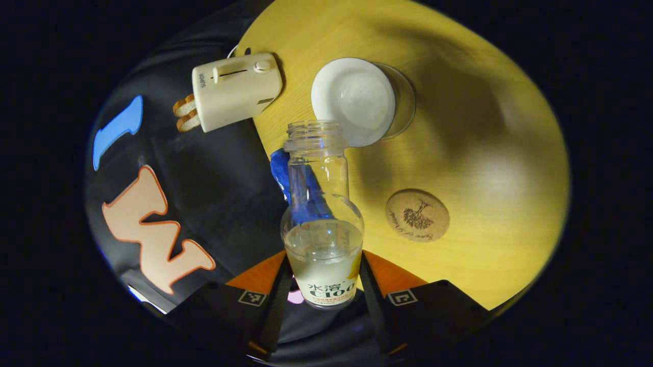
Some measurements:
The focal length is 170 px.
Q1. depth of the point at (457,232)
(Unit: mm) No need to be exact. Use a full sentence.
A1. The z-distance from the camera to the point at (457,232) is 139 mm.

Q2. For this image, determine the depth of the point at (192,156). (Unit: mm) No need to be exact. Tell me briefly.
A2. The scene depth at the point at (192,156) is 324 mm.

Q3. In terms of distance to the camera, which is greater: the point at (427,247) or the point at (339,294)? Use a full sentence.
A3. Comparing the point at (427,247) with the point at (339,294), the object at greater depth is the point at (427,247).

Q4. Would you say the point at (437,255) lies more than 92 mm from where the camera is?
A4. Yes.

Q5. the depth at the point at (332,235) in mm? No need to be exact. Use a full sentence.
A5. Seen from the camera, the point at (332,235) lies at a depth of 94 mm.

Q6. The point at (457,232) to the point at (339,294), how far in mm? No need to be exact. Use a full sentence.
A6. The distance from the point at (457,232) to the point at (339,294) is 153 mm.

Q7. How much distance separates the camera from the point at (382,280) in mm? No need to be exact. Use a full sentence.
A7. The camera's distance to the point at (382,280) comes out to 81 mm.

